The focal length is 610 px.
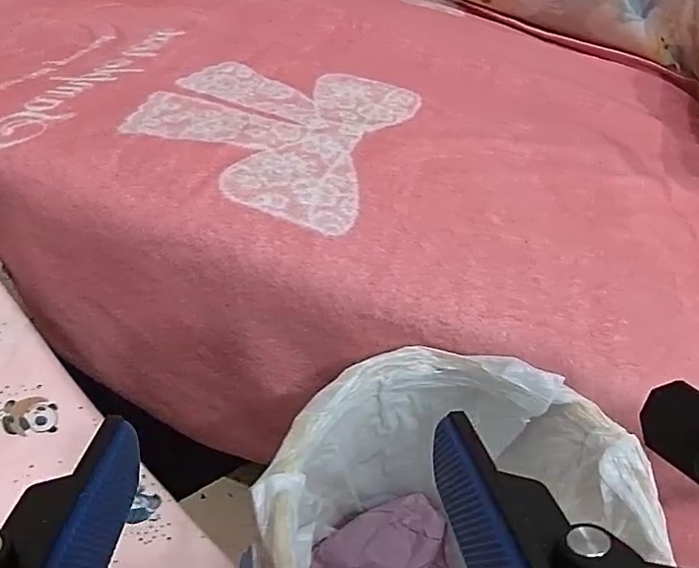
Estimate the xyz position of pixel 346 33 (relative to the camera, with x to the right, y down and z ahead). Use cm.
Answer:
(0.0, -30.5, 69.8)

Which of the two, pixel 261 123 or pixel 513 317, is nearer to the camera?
pixel 513 317

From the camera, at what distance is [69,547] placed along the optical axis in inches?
3.12

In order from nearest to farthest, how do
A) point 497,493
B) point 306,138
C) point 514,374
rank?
1. point 497,493
2. point 514,374
3. point 306,138

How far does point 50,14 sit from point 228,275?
47.6 cm

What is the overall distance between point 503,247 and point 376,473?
19.7 cm

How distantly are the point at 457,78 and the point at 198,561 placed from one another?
22.68 inches

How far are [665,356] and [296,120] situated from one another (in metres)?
0.364

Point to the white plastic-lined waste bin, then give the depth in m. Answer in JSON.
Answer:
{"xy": [610, 462], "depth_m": 0.356}

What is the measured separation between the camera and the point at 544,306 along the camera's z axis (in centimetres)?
41.5

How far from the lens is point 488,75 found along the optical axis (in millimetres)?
693

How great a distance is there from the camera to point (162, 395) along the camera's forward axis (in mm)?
500

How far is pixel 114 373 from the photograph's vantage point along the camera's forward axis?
0.511 m

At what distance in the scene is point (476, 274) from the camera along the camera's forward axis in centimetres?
42.6

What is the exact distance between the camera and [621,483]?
0.346 metres

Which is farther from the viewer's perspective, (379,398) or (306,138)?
(306,138)

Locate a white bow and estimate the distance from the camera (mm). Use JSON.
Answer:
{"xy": [311, 179], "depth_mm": 456}

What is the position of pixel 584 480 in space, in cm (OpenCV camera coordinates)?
(16.1, 13.3, 37.6)

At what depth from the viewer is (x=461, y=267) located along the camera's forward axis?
1.396ft
